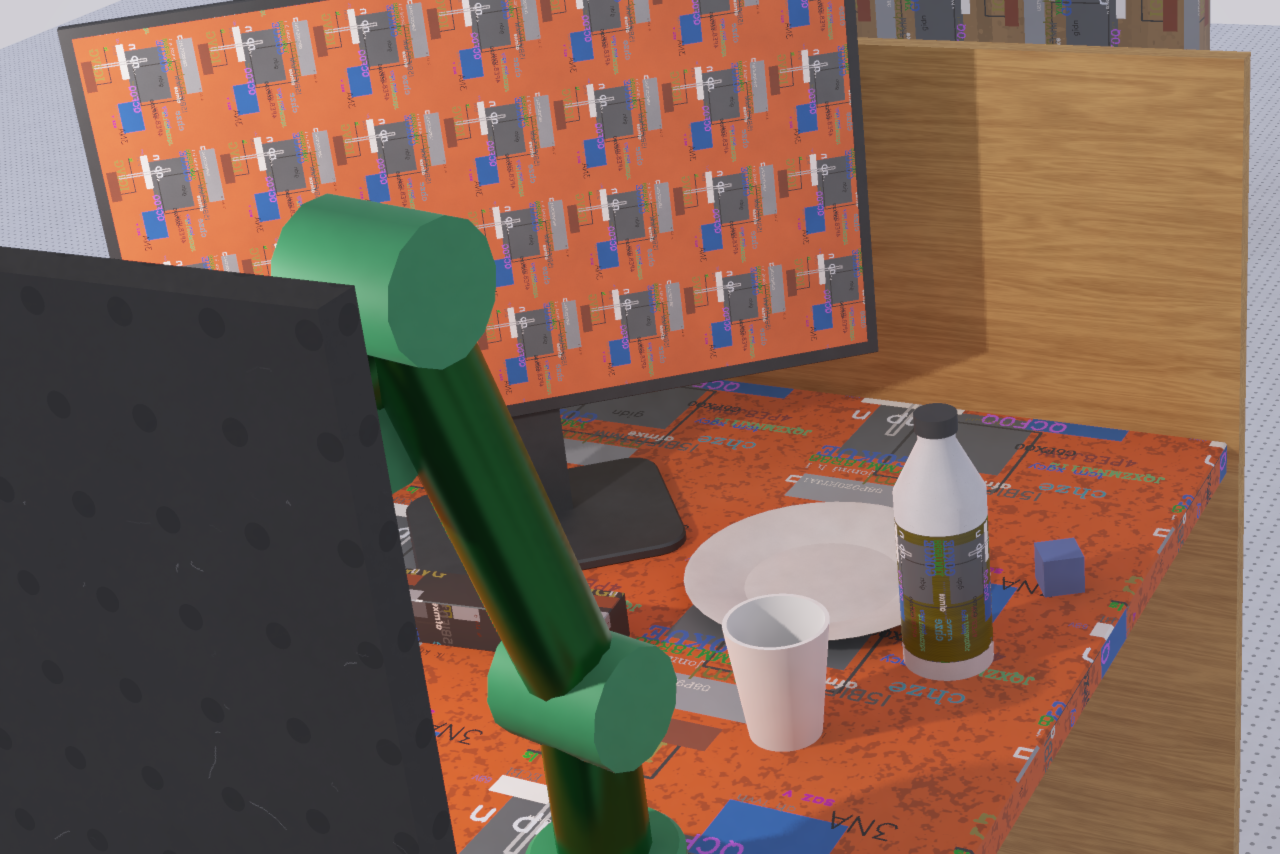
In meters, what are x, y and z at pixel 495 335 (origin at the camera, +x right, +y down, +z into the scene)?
(-0.115, -0.073, 1.687)

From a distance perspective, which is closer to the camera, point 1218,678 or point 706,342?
point 706,342

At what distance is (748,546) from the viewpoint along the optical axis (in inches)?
66.25

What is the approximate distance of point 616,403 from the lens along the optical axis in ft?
6.494

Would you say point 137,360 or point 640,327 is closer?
point 137,360

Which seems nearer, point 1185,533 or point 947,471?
point 947,471

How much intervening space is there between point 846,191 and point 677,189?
138 millimetres

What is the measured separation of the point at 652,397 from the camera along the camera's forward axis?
6.505 ft

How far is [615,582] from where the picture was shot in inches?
65.96

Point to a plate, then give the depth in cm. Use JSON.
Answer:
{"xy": [806, 563], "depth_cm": 166.1}

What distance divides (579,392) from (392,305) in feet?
2.337

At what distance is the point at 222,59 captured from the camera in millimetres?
1559

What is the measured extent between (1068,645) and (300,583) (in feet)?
2.998

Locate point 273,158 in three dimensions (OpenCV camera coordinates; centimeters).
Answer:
(-27.6, -20.2, 159.6)

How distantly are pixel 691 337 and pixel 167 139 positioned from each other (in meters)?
0.442

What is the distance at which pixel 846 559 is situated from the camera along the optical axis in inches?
65.35

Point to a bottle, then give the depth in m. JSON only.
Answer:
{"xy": [943, 553], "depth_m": 1.452}

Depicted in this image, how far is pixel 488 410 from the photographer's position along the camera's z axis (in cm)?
110.2

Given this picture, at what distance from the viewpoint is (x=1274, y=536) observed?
10.437 feet
